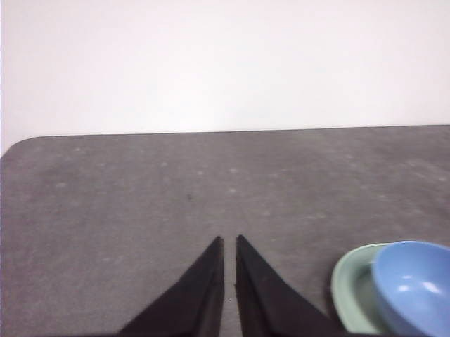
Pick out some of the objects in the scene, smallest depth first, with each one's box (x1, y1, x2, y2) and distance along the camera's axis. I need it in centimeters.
- blue bowl: [372, 241, 450, 337]; 37.0 cm
- green plate: [331, 244, 391, 334]; 38.1 cm

